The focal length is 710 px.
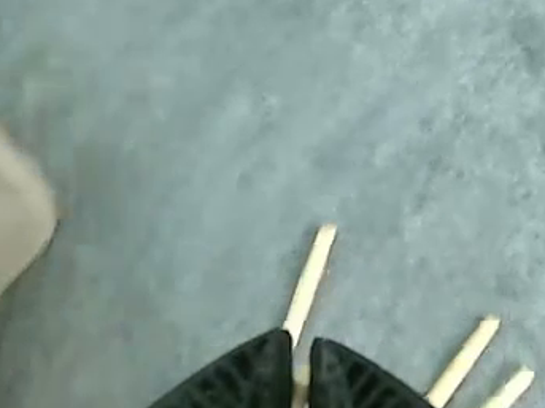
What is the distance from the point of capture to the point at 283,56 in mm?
205

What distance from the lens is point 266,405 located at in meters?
0.113

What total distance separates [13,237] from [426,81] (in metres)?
0.127

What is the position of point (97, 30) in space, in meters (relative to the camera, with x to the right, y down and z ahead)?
(-0.050, -0.050, 0.216)

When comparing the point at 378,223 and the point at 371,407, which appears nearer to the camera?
the point at 371,407

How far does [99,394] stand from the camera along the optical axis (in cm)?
23.8

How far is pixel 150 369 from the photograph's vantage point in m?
0.232

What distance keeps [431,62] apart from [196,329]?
108 millimetres

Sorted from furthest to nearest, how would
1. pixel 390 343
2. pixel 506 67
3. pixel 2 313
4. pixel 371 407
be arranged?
1. pixel 2 313
2. pixel 390 343
3. pixel 506 67
4. pixel 371 407

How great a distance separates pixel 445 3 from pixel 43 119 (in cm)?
12.3

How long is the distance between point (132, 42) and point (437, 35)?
88 millimetres

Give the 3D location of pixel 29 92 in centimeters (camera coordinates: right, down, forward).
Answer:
(-7.2, -3.3, 22.5)

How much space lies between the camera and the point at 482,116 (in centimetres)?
19.5

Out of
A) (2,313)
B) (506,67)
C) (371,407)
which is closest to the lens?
(371,407)

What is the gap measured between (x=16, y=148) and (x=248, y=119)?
0.073 m

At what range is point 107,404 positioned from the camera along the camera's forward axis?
238mm

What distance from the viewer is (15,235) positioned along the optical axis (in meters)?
0.217

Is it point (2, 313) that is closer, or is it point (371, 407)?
point (371, 407)

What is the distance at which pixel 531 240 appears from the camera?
0.649 ft

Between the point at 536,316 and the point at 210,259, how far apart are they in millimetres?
99

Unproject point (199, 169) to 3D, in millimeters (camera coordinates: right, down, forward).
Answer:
(-22, -10, 216)

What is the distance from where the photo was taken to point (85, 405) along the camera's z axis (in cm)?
24.0

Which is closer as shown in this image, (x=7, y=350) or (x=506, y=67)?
(x=506, y=67)
